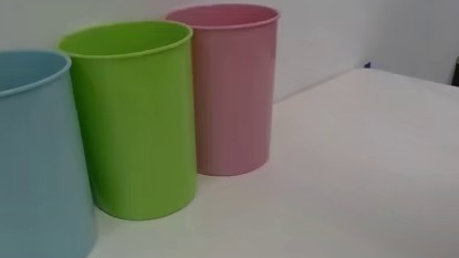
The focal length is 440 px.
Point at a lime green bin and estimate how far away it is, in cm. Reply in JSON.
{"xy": [134, 100], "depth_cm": 48.5}
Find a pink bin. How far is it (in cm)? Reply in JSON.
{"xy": [233, 59], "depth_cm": 56.5}
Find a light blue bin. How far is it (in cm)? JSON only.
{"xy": [9, 152], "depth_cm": 40.5}
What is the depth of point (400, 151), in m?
0.70
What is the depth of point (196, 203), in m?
0.61
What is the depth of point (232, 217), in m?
0.57
